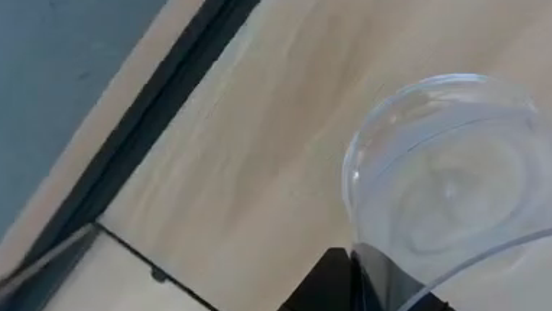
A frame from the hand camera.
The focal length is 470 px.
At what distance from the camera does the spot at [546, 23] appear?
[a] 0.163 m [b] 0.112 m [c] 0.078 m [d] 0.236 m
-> a
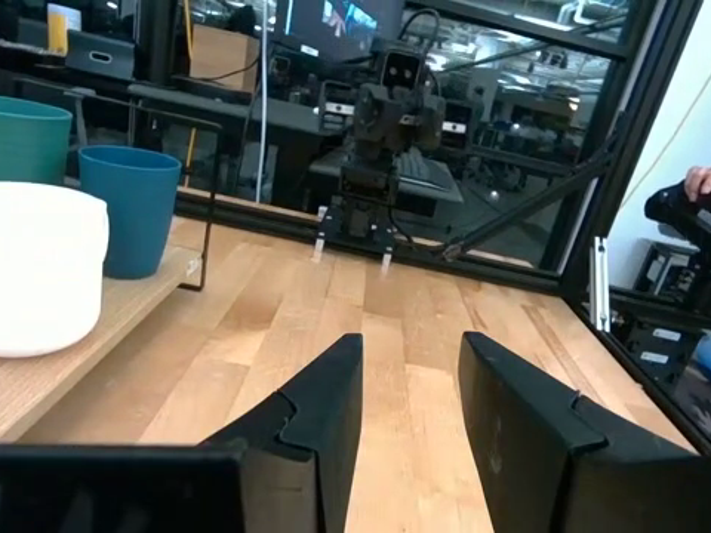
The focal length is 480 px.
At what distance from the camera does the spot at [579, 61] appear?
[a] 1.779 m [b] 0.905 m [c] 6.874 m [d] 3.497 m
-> d
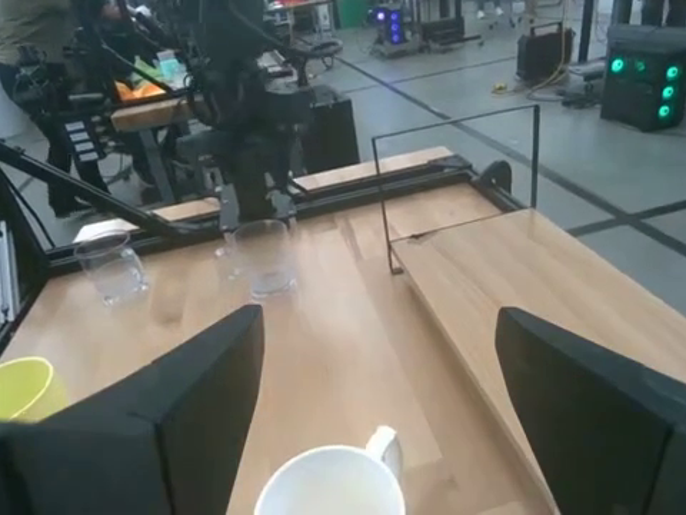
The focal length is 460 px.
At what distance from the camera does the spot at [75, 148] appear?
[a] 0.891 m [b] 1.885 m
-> b
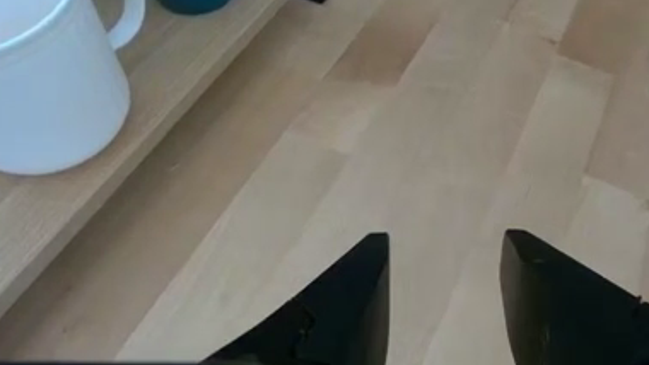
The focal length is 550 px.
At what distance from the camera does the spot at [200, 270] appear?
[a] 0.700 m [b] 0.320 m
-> b
